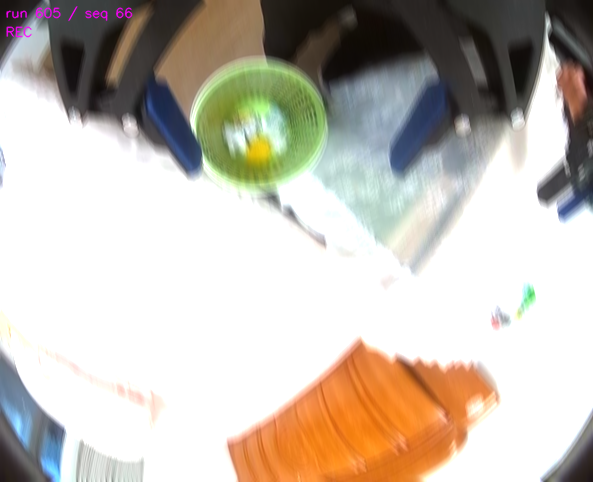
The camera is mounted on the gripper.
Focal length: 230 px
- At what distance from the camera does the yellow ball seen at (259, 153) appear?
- about 0.642 m
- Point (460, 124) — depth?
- about 0.063 m
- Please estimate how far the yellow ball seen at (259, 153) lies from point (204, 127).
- about 0.238 m
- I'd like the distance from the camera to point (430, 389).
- about 0.467 m
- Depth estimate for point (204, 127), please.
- about 0.421 m
